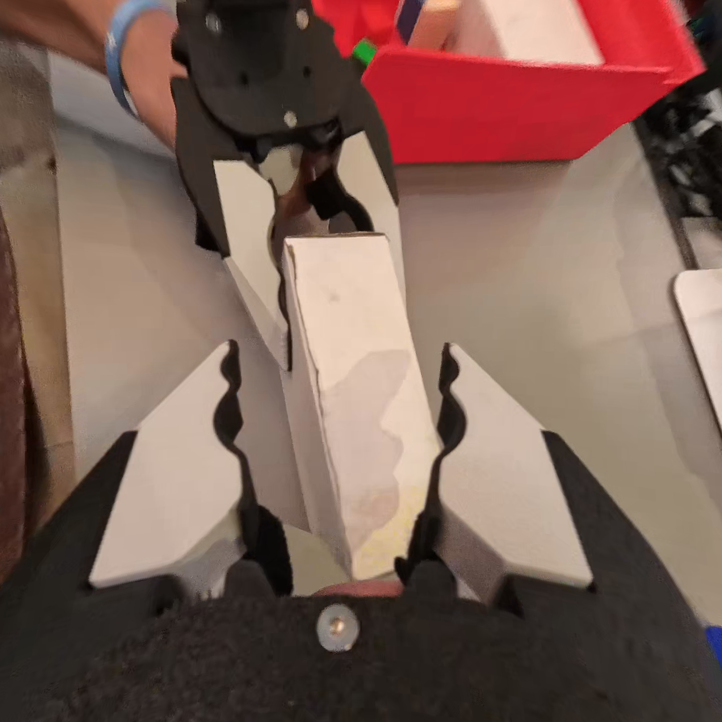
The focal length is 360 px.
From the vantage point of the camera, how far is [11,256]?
0.890 feet

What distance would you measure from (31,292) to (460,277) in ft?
1.137

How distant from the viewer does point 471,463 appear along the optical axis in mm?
80

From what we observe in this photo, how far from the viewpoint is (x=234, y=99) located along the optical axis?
15.9 centimetres

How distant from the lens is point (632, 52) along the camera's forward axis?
35.0cm

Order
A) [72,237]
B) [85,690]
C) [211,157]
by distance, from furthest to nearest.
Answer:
1. [72,237]
2. [211,157]
3. [85,690]

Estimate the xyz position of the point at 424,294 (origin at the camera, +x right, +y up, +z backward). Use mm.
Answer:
(52, 55, -309)

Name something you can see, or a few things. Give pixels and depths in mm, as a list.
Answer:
- wooden cube (426, 10): 339 mm
- red bin (495, 107): 291 mm
- light blue wristband (121, 43): 189 mm

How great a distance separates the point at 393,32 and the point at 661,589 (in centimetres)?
47.7

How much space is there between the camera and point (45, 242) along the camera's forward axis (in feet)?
0.931

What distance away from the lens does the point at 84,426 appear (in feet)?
0.695

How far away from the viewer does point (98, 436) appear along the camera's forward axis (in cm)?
21.3

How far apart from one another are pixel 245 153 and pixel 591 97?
0.291 meters

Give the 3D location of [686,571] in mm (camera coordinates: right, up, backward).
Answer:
(280, -183, -315)

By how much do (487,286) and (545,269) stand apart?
7.0 centimetres

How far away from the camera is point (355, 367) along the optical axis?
160 millimetres

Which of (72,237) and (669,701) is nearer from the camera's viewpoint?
(669,701)

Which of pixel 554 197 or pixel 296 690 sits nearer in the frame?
pixel 296 690
